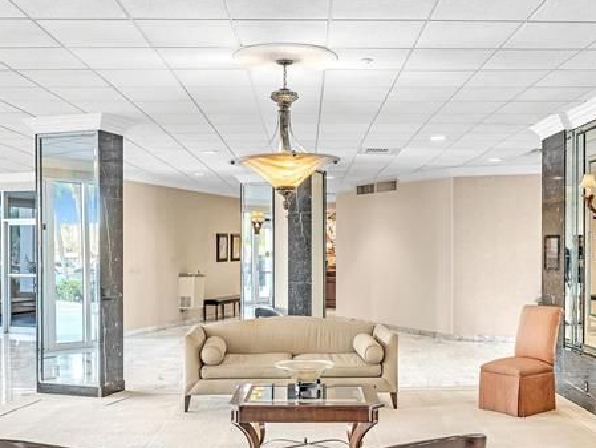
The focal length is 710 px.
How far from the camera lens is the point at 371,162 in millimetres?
10806

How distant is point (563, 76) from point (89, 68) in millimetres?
3557

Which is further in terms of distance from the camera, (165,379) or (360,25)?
(165,379)

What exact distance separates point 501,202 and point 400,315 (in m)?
2.88

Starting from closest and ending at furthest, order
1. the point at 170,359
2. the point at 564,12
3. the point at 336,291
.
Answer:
the point at 564,12 → the point at 170,359 → the point at 336,291

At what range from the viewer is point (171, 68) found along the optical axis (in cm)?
531

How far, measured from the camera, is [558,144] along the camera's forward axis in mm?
7300

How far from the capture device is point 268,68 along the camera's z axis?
524 centimetres

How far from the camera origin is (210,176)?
12.6 metres

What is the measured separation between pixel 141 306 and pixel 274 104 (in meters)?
7.44

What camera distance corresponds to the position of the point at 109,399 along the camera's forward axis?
717 centimetres

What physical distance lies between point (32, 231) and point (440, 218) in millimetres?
7408

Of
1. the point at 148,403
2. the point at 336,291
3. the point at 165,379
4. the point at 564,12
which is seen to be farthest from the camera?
the point at 336,291

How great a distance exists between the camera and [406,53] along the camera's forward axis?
486cm

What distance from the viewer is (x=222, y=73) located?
542 cm

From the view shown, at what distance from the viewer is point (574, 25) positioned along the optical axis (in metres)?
4.22

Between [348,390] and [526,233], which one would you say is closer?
[348,390]

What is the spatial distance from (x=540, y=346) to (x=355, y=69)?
3.31m

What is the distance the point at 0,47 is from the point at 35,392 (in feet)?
13.5

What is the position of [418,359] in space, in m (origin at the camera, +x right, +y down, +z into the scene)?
(1.69, 1.89, 9.75)

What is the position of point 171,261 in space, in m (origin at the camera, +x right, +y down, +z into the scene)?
(-2.45, 0.74, 14.01)

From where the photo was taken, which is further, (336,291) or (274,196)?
(336,291)

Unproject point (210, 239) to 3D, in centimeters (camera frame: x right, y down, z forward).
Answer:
(-188, 36, 1547)
